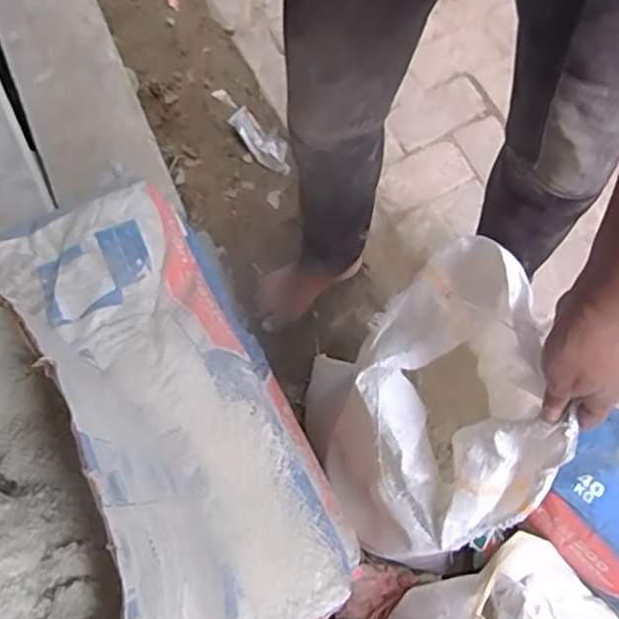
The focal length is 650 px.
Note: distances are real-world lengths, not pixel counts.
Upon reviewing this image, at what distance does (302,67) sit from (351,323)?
55.1 cm

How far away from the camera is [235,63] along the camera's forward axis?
4.326ft

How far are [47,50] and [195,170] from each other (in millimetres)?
340

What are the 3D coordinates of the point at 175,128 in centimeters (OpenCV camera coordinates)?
(-26.2, -35.2, 126.4)

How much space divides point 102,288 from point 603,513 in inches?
28.08

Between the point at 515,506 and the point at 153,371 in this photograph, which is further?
the point at 153,371

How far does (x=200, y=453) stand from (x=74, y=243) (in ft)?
1.001

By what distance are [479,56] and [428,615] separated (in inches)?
40.11

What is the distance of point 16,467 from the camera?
1.406ft

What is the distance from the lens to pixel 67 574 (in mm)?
379

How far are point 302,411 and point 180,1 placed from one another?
899 millimetres

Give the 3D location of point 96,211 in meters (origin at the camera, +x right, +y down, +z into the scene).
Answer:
(-0.269, -0.124, 0.825)

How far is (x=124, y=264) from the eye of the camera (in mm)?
797

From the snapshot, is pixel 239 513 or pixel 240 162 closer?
pixel 239 513

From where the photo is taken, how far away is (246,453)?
740 mm

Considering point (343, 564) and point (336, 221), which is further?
point (336, 221)

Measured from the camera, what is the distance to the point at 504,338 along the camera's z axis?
0.752 m

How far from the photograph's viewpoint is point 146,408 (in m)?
0.719

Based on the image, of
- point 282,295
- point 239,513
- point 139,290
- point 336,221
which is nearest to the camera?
point 239,513

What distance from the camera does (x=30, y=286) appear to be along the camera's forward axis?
2.558ft

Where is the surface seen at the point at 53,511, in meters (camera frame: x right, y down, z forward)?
(-0.157, 0.123, 0.403)

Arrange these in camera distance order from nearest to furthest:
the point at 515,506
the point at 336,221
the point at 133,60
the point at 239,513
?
1. the point at 515,506
2. the point at 239,513
3. the point at 336,221
4. the point at 133,60

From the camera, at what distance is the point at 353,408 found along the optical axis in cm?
91.4
